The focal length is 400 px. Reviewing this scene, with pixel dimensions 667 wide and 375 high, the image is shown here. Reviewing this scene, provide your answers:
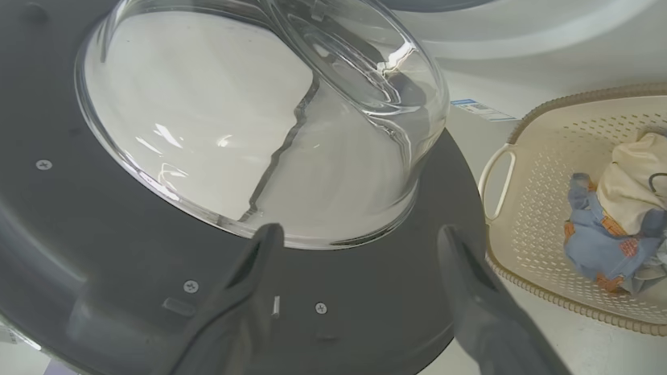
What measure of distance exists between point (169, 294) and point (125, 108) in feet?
0.360

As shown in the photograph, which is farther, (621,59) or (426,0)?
(426,0)

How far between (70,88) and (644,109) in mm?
520

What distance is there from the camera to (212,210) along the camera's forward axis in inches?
9.08

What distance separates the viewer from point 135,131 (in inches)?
9.05

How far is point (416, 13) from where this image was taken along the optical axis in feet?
1.521

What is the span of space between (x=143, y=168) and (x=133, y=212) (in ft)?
0.085

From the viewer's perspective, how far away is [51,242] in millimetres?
195

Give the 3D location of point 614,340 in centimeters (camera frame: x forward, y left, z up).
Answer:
(46.9, -35.2, -19.2)

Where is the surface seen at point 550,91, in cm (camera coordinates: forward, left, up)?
(50.3, -27.9, 12.4)

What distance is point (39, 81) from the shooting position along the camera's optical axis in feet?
0.780

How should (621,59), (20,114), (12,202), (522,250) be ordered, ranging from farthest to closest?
(522,250), (621,59), (20,114), (12,202)

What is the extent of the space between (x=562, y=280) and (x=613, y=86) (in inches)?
9.47

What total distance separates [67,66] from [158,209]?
0.360 feet

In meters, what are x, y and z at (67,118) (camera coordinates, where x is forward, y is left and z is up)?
(0.233, 0.153, 0.039)

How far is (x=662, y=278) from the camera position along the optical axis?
437mm

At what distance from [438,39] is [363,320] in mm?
392

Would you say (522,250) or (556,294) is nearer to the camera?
(556,294)

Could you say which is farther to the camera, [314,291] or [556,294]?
[556,294]

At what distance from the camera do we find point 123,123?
23.0 cm

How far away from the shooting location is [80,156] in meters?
0.224

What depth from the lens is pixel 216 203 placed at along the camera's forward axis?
9.11 inches

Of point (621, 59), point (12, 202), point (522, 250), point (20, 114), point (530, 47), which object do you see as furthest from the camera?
point (522, 250)
